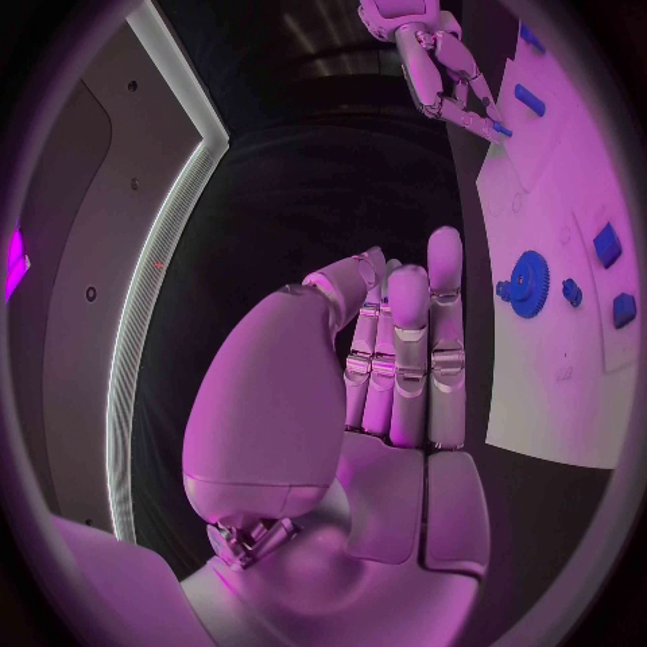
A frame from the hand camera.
Which one is more in the foreground, the surface at [205, 210] or the surface at [332, 255]?

The surface at [332, 255], it seems.

The surface at [430, 227] vs the surface at [256, 285]: is the first one farther from the camera?

No.

Please identify which of the surface at [438, 163] and the surface at [237, 228] is nearest the camera.

The closer one is the surface at [438, 163].

Distance, the surface at [430, 227] to the surface at [256, 285]?

It's about 75.2cm.

The surface at [204, 206] is how far from the camera?

That's 110.1cm.

